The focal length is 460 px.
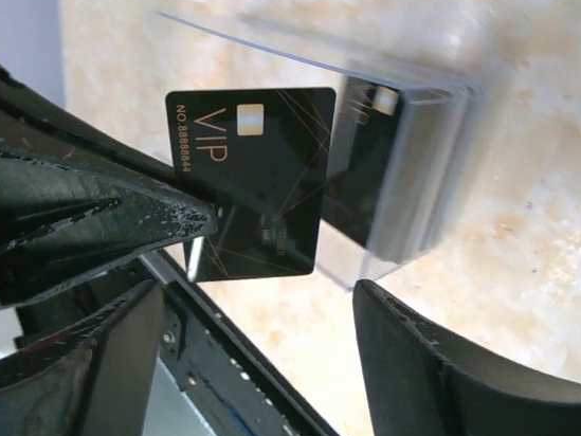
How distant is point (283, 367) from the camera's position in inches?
14.80

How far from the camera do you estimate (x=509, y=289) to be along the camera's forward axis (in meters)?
0.222

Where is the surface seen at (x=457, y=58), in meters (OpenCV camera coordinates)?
(0.077, -0.074, 0.216)

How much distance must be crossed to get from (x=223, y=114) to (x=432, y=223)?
139 millimetres

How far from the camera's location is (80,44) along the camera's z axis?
537 mm

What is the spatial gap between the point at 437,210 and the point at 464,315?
58 millimetres

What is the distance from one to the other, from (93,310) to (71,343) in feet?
1.433

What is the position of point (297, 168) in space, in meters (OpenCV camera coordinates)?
(0.002, -0.017, 0.163)

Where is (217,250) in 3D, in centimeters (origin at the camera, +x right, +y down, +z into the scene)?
(-2.8, 1.2, 17.5)

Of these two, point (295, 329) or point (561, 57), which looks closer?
point (561, 57)

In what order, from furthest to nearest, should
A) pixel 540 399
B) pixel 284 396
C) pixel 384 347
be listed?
1. pixel 284 396
2. pixel 384 347
3. pixel 540 399

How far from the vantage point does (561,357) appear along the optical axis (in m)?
0.211

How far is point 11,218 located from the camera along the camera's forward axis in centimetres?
14.4

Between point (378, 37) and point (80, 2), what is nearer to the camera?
point (378, 37)

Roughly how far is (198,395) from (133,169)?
0.404 meters

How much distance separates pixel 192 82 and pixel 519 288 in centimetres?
29.0

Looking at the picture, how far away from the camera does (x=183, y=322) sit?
1.594 ft

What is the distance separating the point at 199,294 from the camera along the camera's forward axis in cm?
46.6

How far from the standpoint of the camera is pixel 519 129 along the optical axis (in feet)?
0.668

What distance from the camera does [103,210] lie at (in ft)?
0.487

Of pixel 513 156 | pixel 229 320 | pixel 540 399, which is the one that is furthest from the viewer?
pixel 229 320

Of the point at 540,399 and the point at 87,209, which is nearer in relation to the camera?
the point at 540,399

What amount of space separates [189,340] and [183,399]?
9.4 cm
